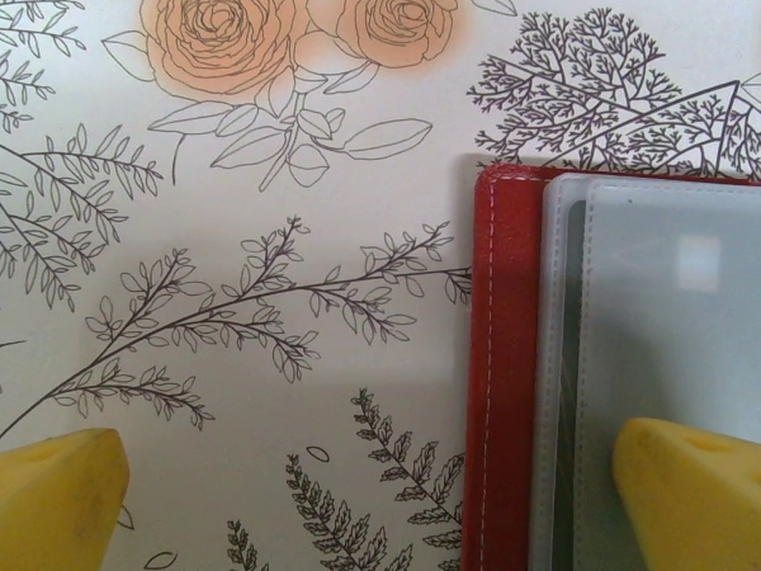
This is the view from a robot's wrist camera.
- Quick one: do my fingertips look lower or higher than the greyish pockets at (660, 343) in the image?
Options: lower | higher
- lower
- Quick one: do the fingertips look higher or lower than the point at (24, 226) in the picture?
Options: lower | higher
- lower
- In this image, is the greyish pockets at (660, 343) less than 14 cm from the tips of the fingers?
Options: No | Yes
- Yes
